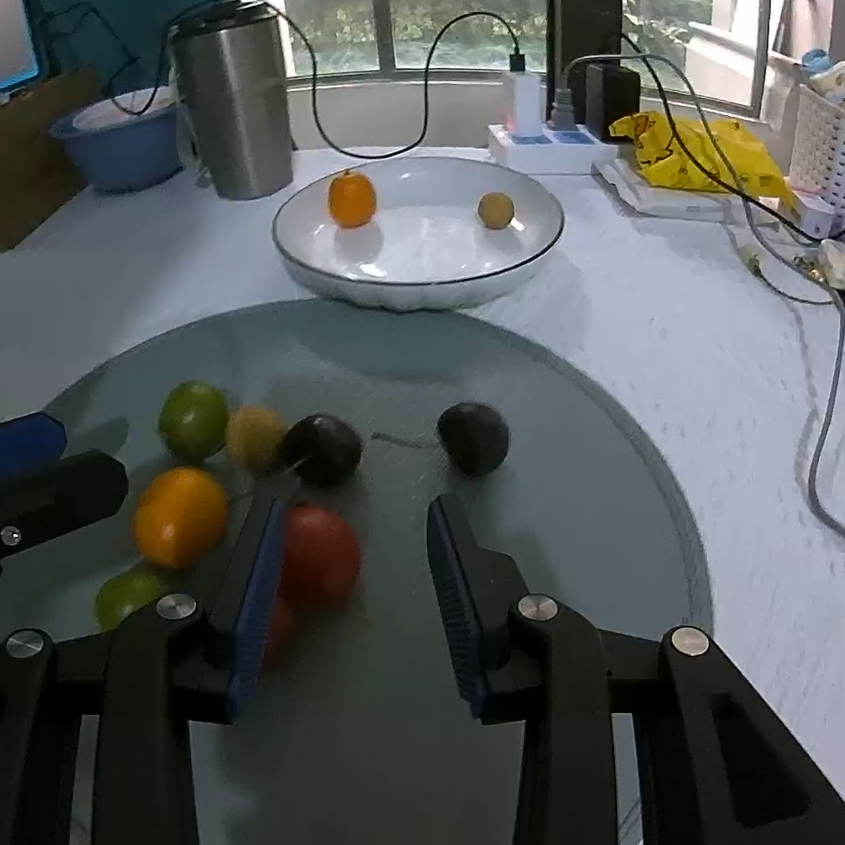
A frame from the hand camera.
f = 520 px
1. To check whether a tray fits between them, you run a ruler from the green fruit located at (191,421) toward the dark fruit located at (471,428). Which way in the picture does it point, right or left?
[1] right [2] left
1
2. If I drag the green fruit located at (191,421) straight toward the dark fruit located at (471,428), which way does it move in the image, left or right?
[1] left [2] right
2
